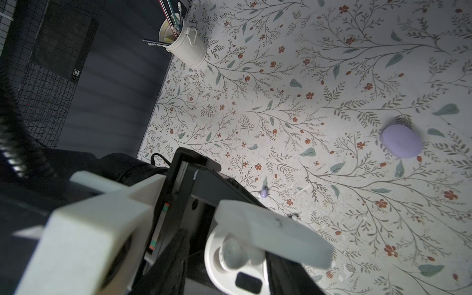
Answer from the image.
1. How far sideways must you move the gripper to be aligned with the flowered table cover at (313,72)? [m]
Roughly 0.198 metres right for the flowered table cover at (313,72).
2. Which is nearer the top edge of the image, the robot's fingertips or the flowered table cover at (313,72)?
The flowered table cover at (313,72) is closer to the top edge than the robot's fingertips.
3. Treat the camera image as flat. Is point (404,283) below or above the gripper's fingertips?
In the camera image, point (404,283) is below the gripper's fingertips.
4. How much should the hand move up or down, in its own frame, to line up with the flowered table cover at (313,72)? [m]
The gripper's vertical error to the flowered table cover at (313,72), expressed in its own frame, is 0.057 metres up.
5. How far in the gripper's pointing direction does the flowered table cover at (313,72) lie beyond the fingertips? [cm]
Roughly 36.1 centimetres.
